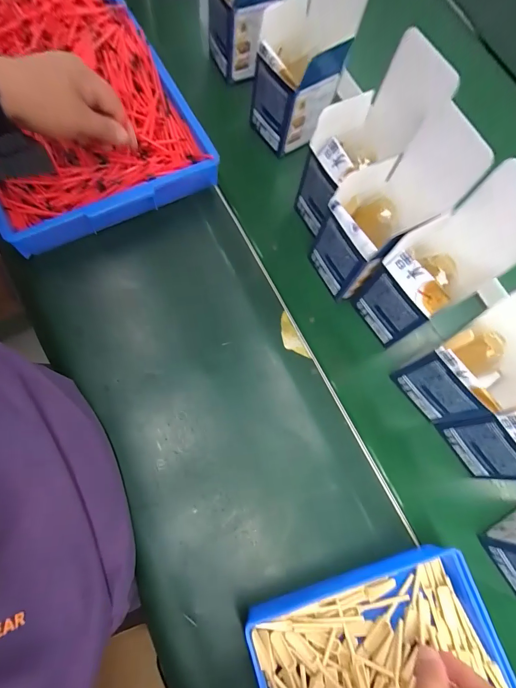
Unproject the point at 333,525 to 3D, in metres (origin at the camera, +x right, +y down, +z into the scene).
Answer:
(0.082, 0.209, 0.342)

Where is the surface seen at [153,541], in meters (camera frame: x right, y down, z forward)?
(-0.117, 0.222, 0.314)

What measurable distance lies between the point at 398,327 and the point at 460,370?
0.278ft

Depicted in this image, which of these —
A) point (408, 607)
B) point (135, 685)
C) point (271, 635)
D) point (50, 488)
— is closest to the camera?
point (50, 488)

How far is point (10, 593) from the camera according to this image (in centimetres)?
16.8

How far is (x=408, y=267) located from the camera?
1.281 feet

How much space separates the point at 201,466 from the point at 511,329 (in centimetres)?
36.1

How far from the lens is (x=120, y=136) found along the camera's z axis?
0.420m

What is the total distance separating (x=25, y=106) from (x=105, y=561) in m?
0.463

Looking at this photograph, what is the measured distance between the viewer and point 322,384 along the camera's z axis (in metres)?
0.416

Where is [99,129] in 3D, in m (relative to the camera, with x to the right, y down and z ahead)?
(-0.191, -0.244, 0.406)

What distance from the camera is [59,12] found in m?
0.442

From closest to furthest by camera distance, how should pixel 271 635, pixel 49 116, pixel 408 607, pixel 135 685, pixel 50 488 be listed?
1. pixel 50 488
2. pixel 271 635
3. pixel 408 607
4. pixel 49 116
5. pixel 135 685

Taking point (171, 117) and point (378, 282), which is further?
point (171, 117)

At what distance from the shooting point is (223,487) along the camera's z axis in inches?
13.83

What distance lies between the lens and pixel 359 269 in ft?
1.308

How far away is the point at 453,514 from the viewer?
42.4 cm

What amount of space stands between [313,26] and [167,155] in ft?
0.901

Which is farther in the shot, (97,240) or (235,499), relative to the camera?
(97,240)

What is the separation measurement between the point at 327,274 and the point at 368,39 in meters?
0.281

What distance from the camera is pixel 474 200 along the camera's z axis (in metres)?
0.361

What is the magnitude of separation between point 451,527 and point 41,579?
477 millimetres

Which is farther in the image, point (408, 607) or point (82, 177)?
point (82, 177)
